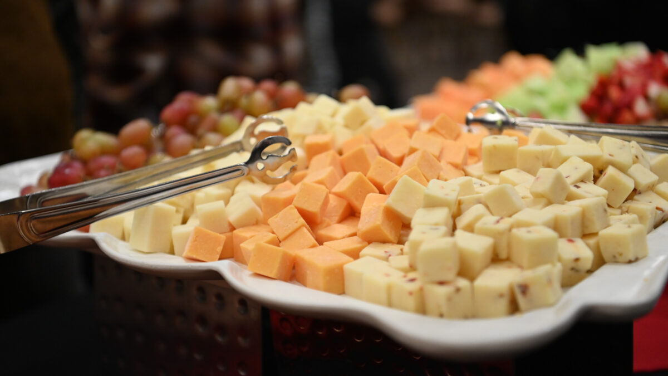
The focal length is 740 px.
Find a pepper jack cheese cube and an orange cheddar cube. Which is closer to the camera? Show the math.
Pepper jack cheese cube: pixel (538, 287), depth ≈ 28.6 cm
Orange cheddar cube: pixel (320, 269), depth ≈ 32.5 cm
Depths: 28.6 < 32.5
Closer to the camera: pepper jack cheese cube
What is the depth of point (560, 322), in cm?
27.1
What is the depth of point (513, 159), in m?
0.39
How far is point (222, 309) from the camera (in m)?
0.37
